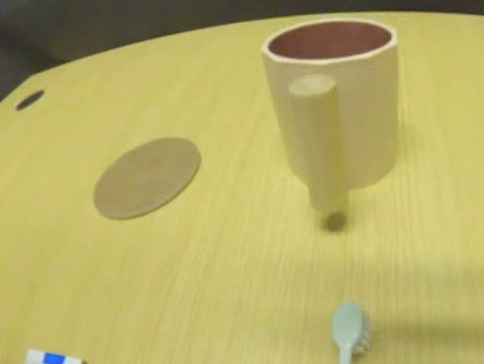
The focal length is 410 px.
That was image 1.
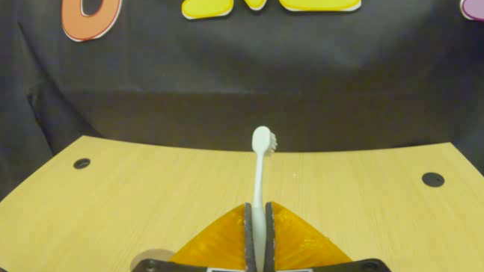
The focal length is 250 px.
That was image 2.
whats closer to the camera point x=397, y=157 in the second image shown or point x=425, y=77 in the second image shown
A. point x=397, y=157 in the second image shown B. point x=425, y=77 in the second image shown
B.

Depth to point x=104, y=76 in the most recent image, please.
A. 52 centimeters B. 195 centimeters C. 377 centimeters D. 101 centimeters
A.

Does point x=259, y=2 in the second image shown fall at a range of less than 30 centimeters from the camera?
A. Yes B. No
B.

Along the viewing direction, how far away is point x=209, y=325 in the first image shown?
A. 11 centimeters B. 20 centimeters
B.

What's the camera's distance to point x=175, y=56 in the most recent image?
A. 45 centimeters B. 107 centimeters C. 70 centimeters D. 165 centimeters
A.

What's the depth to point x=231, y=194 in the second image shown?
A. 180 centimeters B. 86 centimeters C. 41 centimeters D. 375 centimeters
C.

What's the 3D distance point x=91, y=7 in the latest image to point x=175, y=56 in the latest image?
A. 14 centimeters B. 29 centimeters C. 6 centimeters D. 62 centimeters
B.

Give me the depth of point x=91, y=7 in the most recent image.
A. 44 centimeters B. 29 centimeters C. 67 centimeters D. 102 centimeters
A.

